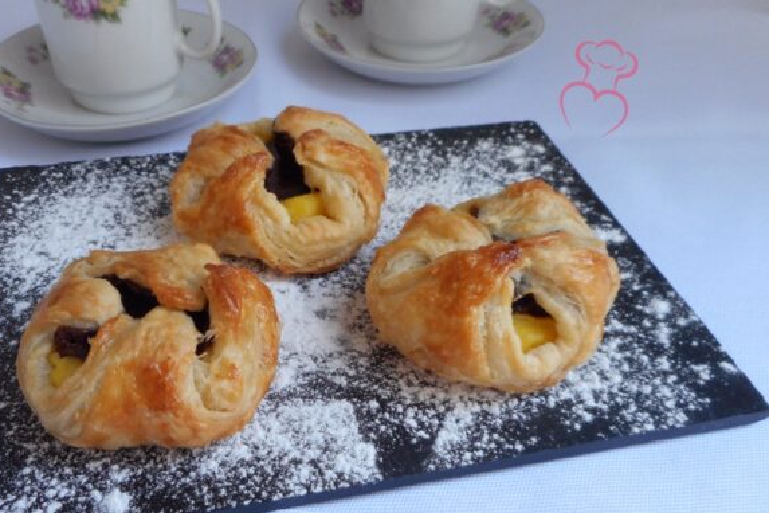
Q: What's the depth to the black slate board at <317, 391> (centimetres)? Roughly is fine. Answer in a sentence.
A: Seen from the camera, the black slate board at <317, 391> lies at a depth of 45 cm.
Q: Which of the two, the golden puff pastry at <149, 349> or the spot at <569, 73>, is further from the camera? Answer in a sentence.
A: Between the spot at <569, 73> and the golden puff pastry at <149, 349>, the one that lies farther from the camera is the spot at <569, 73>.
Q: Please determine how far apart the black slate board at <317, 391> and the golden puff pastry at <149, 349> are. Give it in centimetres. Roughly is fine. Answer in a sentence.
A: Measured point to point, the black slate board at <317, 391> and the golden puff pastry at <149, 349> are 7 cm apart.
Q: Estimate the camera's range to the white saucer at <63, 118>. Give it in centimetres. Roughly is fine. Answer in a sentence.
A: The photo places the white saucer at <63, 118> at a depth of 58 cm.
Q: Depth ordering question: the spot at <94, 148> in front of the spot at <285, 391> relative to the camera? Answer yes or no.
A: no
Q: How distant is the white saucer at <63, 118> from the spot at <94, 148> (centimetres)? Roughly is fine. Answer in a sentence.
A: The white saucer at <63, 118> lies at a distance from the spot at <94, 148> of about 2 cm.
